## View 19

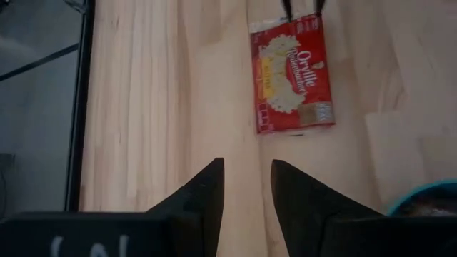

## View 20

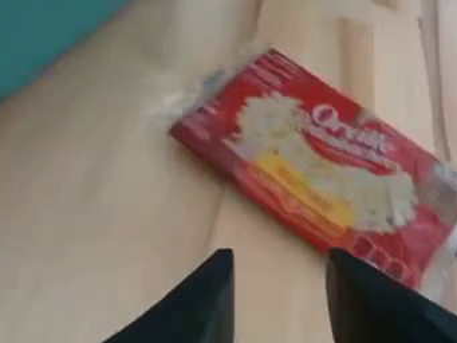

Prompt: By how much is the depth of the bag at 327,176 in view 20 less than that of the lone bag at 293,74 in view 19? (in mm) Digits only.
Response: 74

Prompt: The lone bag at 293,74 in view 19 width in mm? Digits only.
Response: 100

